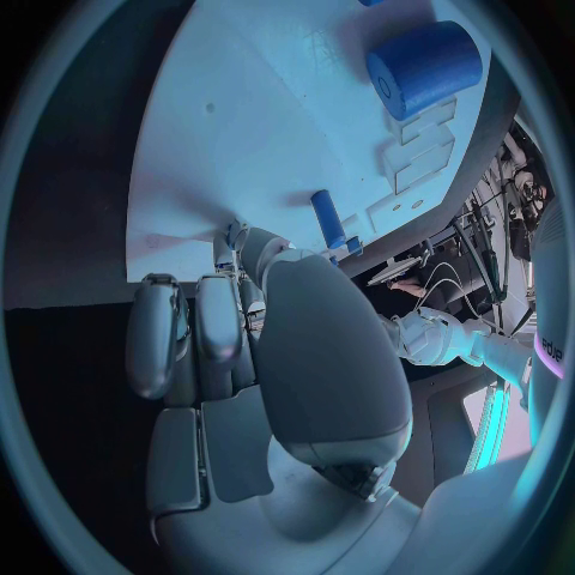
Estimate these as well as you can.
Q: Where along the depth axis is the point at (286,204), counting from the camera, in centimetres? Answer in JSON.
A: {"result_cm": 13.8}
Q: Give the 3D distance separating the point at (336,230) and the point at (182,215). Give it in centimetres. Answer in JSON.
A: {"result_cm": 11.5}
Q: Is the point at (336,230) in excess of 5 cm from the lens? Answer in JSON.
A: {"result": true}
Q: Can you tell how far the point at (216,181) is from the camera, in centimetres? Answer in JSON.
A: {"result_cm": 9.1}
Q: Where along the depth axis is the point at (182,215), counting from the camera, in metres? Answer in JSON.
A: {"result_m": 0.102}
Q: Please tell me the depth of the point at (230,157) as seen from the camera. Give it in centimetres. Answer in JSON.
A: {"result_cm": 8.1}
